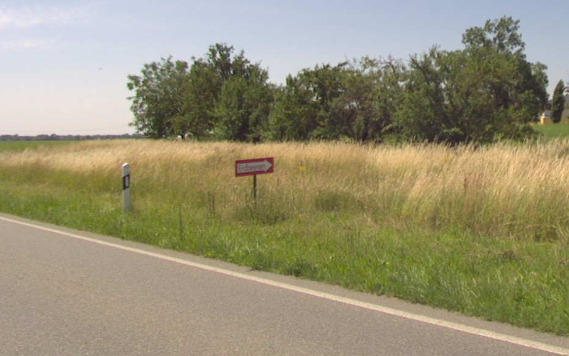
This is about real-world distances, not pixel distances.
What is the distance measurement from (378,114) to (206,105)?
68.7 feet

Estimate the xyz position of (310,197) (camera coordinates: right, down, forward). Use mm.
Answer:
(628, 426, 14032)

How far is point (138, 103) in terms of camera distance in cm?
5522

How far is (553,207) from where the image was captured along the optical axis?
8.15 m

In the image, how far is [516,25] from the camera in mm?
69385

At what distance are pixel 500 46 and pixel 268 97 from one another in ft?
138

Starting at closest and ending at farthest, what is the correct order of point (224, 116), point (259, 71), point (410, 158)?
point (410, 158)
point (224, 116)
point (259, 71)

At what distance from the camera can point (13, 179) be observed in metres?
26.4

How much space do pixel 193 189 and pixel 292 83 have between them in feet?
52.2

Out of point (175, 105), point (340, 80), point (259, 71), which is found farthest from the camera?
point (175, 105)

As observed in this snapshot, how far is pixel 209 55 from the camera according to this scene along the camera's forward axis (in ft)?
157

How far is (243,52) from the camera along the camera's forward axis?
157 ft

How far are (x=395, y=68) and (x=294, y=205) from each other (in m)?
14.1

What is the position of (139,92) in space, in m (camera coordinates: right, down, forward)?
(-12.23, -7.19, 54.69)

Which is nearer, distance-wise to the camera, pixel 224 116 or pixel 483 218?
pixel 483 218

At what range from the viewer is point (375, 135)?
28004mm

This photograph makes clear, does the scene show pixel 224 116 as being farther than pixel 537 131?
Yes

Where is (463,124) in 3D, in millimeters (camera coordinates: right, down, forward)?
(6601, -1904, 21725)

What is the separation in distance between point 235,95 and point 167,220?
28658 millimetres

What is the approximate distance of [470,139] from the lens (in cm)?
2327

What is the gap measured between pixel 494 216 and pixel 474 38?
69.4 meters

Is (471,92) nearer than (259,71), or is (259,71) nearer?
(471,92)

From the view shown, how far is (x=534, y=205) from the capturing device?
319 inches
